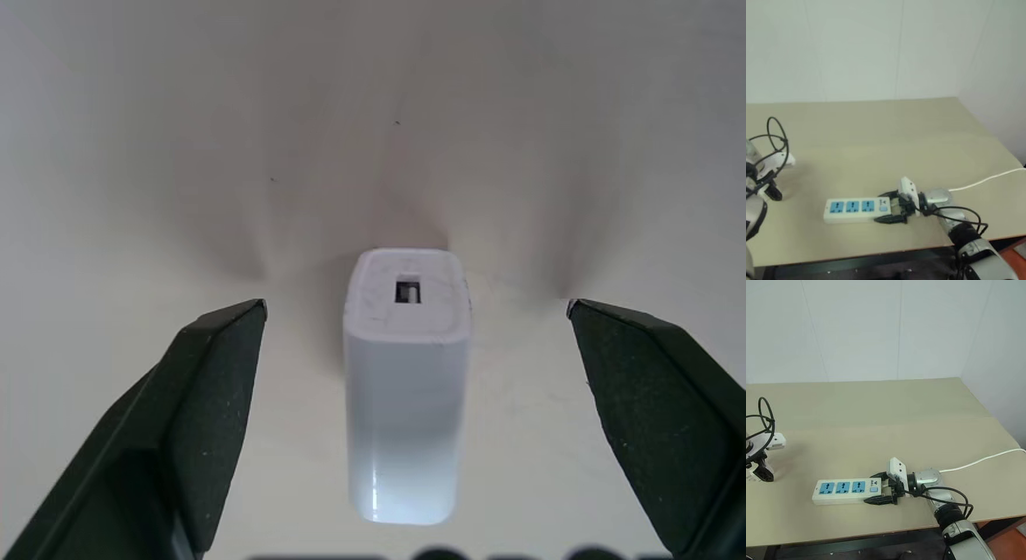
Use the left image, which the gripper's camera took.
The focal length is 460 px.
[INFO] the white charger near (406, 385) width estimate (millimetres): 22
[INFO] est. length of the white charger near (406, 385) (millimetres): 58
